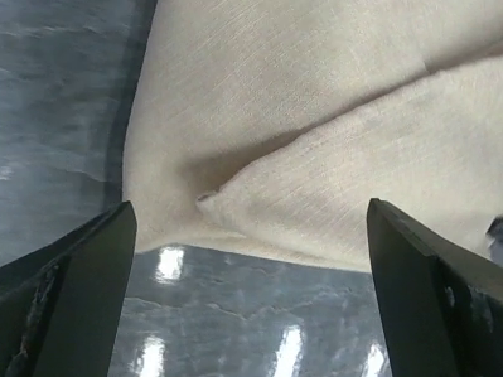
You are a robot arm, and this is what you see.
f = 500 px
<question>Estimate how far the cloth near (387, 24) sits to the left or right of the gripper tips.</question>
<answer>6 centimeters to the right</answer>
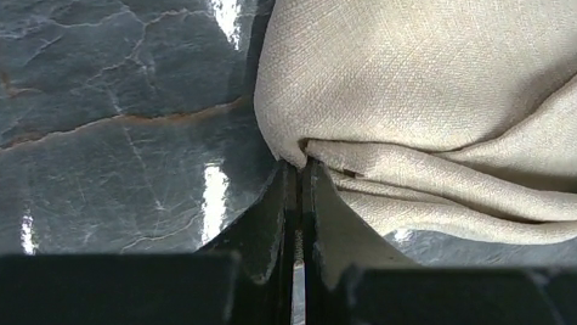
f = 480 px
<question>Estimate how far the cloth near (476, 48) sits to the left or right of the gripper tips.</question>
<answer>6 centimeters to the right</answer>
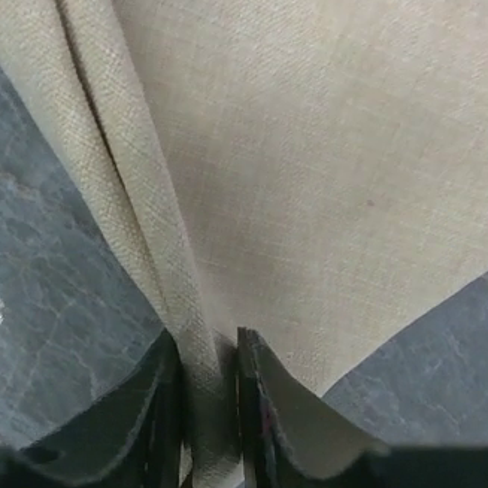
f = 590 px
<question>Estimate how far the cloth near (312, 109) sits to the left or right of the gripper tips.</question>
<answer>3 centimeters to the right</answer>
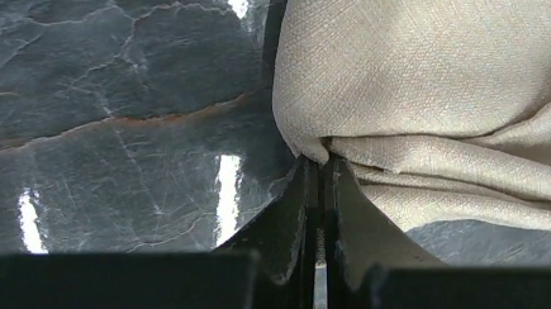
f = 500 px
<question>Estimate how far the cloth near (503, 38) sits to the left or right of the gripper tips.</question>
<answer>6 centimeters to the right</answer>
